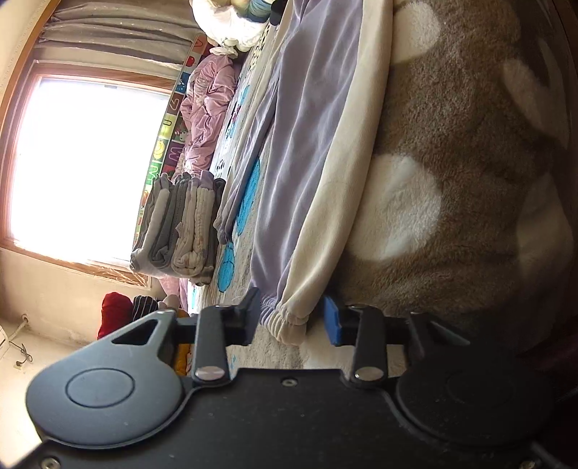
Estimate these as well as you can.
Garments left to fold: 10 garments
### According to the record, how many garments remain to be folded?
The record states that 10 garments remain to be folded.

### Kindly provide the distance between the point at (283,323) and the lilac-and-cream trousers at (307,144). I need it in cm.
The actual distance between the point at (283,323) and the lilac-and-cream trousers at (307,144) is close to 13.7 cm.

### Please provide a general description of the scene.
The photograph shows a tilted, wide-angle view of an indoor room, with a black gripper at the bottom of the frame near a long garment in two pale colours. Stacks of folded fabric items and a loose pink cloth lie beyond the garment. A bright window is visible on the left.

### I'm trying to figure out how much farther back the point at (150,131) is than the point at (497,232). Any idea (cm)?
Depth-wise, the point at (150,131) exceeds the point at (497,232) by 161.6 cm.

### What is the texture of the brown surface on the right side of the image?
Fuzzy and carpet-like

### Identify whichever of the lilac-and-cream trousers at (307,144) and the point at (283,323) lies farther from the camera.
Depth comparison of the lilac-and-cream trousers at (307,144) and the point at (283,323): the farther is the lilac-and-cream trousers.

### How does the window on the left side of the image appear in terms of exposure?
The window is heavily overexposed and appears almost entirely white.

